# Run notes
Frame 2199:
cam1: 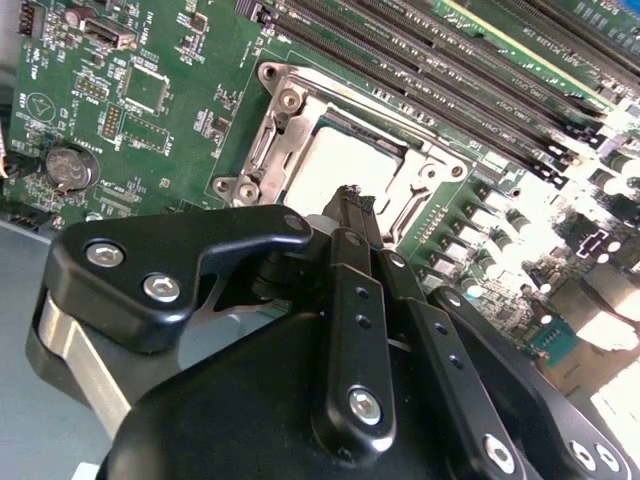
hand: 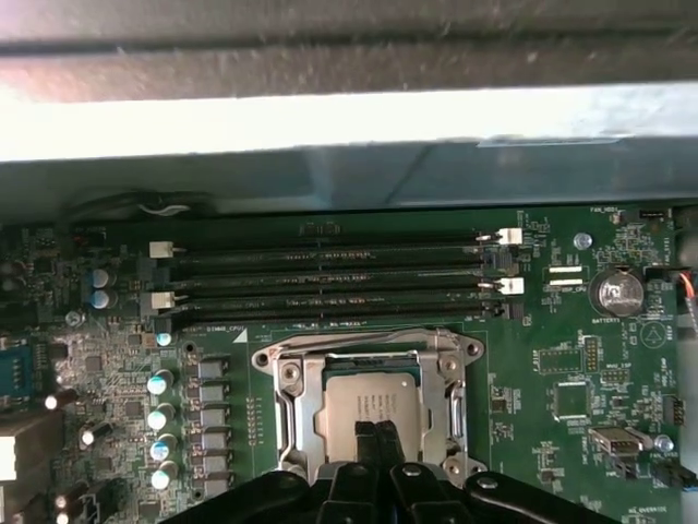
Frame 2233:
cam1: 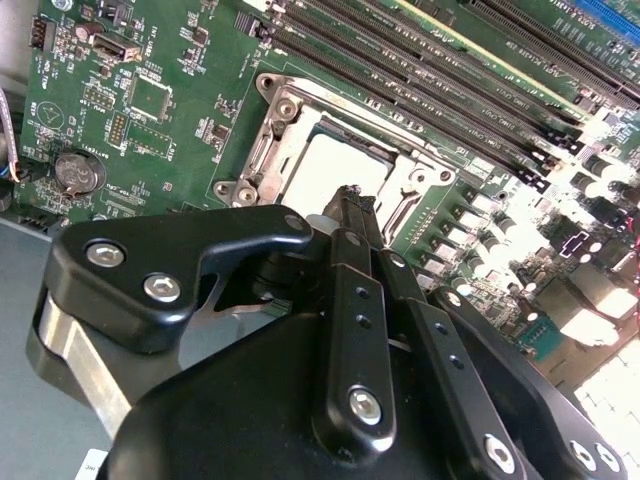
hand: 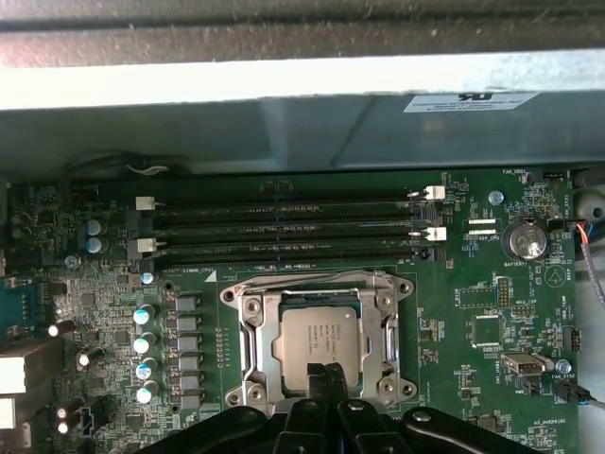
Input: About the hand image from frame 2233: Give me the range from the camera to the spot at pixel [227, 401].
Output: about 20 centimetres
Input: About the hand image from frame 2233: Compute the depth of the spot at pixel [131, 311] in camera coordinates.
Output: about 20 centimetres
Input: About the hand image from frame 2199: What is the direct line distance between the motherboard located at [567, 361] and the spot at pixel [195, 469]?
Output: about 17 centimetres
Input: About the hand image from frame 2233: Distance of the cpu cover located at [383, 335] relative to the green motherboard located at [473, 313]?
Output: about 5 centimetres
